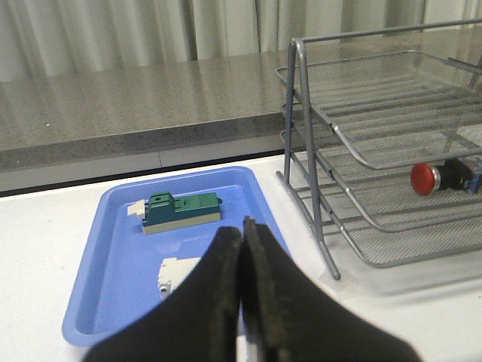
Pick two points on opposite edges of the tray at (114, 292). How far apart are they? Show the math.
Physical span ~ 29.3 cm
Opposite edges: (76, 279), (260, 189)
Apparent span = sqrt((260 - 76)**2 + (279 - 189)**2) = 205 px
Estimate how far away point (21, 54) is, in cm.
124.2
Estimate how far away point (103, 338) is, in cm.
37.3
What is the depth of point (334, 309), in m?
0.071
